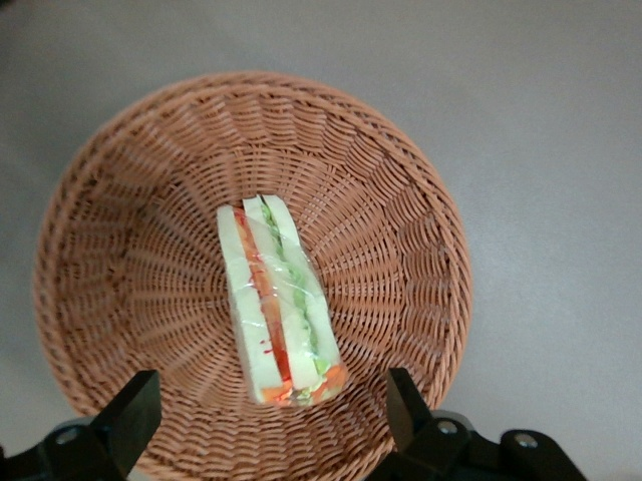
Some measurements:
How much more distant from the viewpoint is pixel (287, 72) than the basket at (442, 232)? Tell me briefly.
4.1 centimetres more distance.
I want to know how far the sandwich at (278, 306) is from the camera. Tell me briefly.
Around 21.1 centimetres.
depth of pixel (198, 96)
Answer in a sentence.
It's about 24.4 centimetres away.
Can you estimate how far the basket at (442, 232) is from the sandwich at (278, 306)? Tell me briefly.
11.7 centimetres or so.
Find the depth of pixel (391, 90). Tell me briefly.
Somewhere near 29.4 centimetres.
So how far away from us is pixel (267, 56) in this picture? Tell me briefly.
Close to 29.3 centimetres.
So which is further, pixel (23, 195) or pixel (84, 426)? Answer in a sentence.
I think pixel (23, 195).
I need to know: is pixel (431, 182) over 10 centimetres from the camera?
yes
